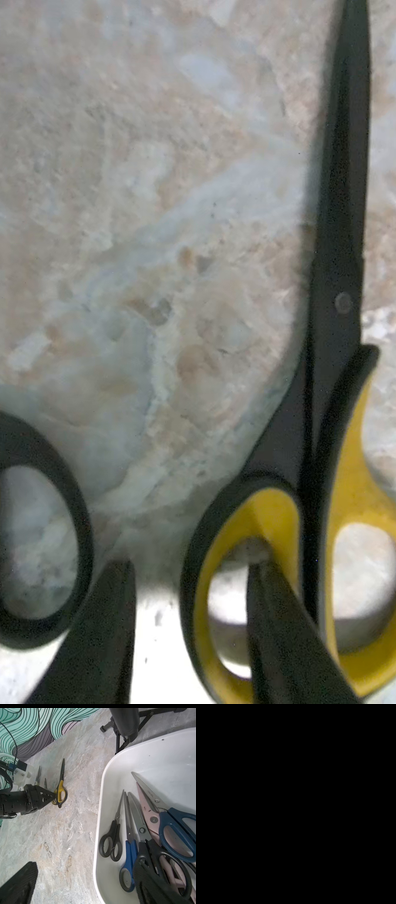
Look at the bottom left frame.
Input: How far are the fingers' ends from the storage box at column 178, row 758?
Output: It's 0.208 metres.
